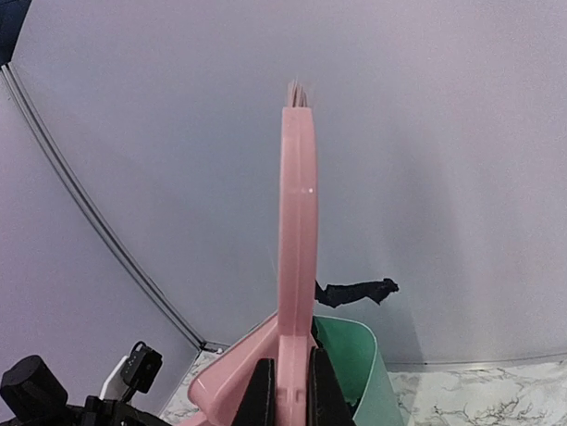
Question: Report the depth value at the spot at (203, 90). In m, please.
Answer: Approximately 0.385 m.

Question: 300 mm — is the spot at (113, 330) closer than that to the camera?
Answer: nope

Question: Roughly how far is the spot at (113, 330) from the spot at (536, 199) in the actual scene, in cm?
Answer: Around 89.0 cm.

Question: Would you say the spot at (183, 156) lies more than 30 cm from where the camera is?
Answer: yep

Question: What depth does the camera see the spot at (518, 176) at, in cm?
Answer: Roughly 28.0 cm.

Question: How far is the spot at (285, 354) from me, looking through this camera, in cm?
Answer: It's about 8.2 cm away.

